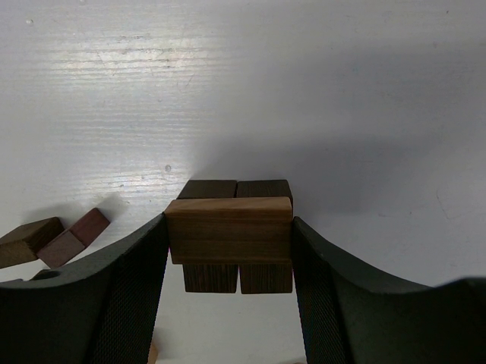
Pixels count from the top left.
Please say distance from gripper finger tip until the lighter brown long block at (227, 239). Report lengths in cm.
roughly 1.1cm

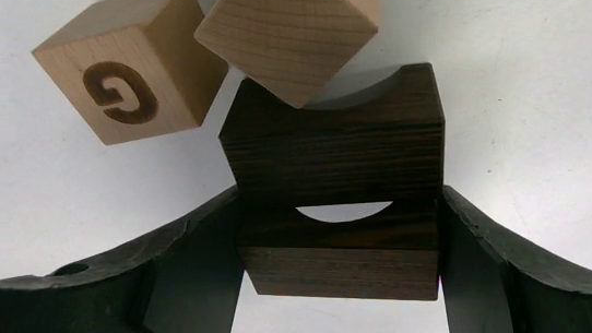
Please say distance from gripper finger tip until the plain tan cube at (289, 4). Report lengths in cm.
roughly 7.6cm

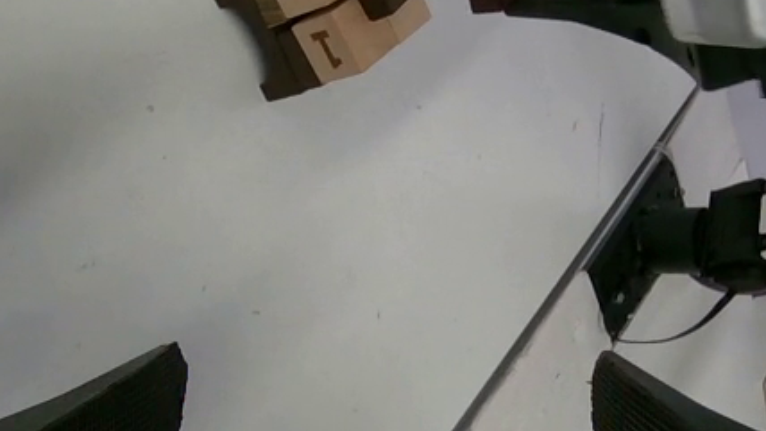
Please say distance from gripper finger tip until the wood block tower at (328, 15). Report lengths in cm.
roughly 20.6cm

